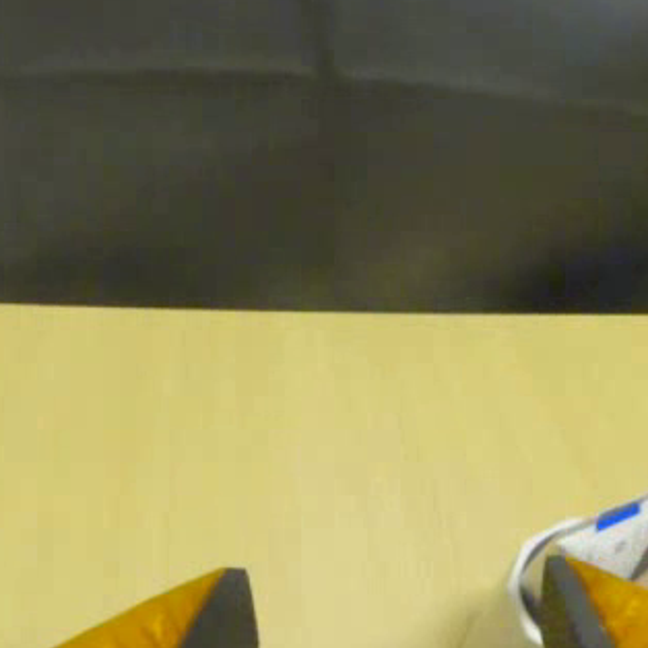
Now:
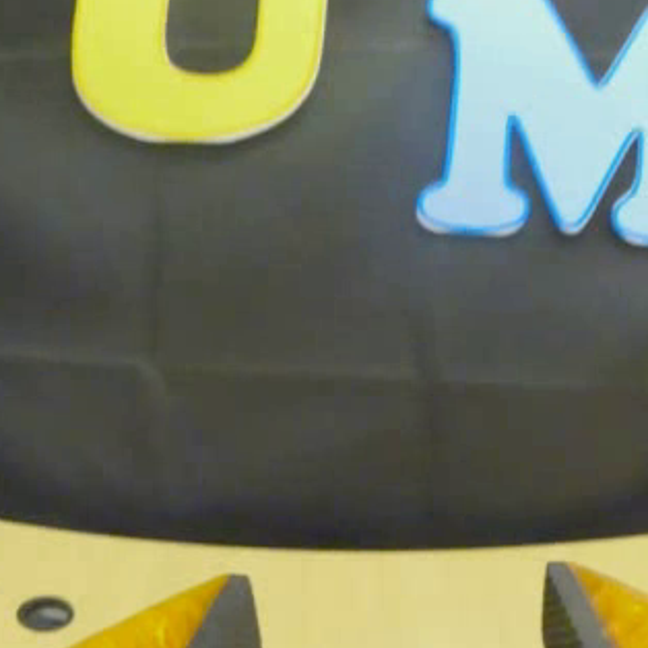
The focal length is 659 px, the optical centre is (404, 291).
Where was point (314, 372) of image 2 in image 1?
[177, 78]
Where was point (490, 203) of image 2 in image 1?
out of view
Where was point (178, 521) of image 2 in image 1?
[14, 290]
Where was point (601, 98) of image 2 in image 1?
out of view
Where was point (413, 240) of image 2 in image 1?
out of view
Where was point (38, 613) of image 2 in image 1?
out of view
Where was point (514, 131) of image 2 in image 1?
out of view
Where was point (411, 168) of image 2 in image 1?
out of view
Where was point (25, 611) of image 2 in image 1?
out of view
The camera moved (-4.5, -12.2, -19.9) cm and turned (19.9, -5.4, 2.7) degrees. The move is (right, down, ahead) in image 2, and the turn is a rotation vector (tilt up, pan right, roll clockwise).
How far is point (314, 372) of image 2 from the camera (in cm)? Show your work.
Same point in image 1: (177, 78)
Lens distortion: too large to triangulate
Estimated depth: about 79.9 cm
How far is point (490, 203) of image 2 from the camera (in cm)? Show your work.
Same point in image 1: out of view, so can't triangulate
Estimated depth: about 76.6 cm
